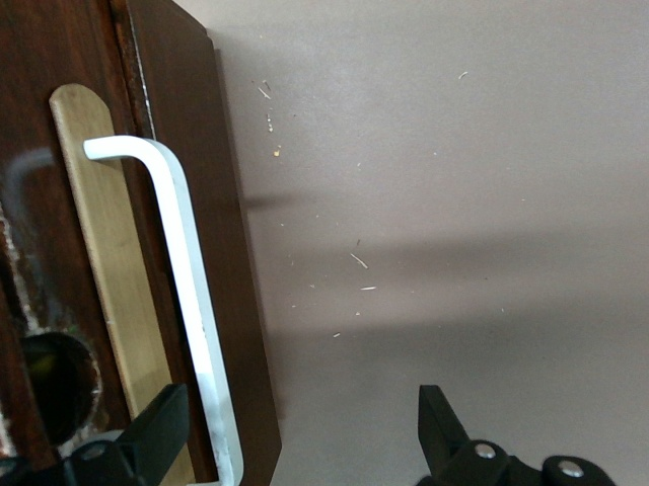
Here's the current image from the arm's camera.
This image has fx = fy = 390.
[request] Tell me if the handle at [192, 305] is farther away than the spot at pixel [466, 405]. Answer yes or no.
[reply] no
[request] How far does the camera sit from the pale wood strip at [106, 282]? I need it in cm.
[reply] roughly 15 centimetres
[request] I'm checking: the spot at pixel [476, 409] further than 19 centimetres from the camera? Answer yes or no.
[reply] yes
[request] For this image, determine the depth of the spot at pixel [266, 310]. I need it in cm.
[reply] roughly 32 centimetres
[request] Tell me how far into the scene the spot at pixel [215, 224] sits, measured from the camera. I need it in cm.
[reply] roughly 24 centimetres
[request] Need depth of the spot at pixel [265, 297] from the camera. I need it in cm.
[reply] roughly 32 centimetres
